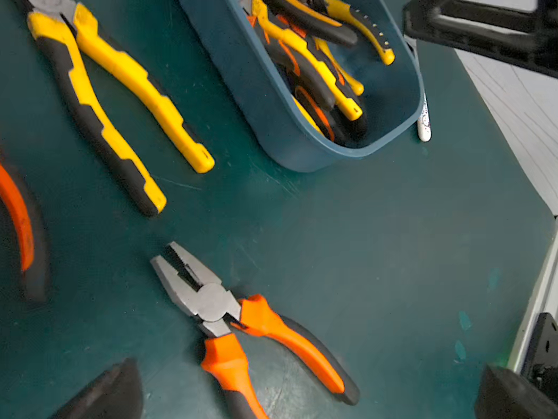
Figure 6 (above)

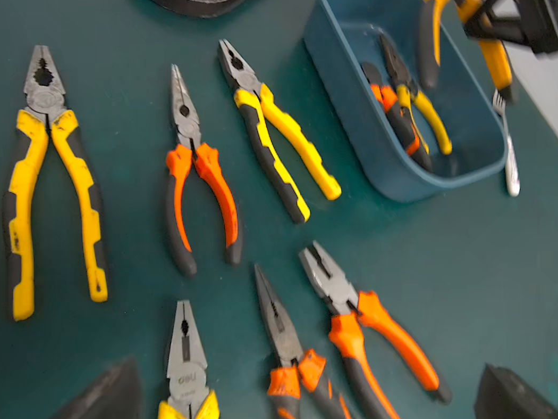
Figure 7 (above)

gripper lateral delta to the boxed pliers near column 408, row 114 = 4.4 inches right
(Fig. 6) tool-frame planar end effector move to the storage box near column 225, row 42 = 2.3 inches left, 2.3 inches up
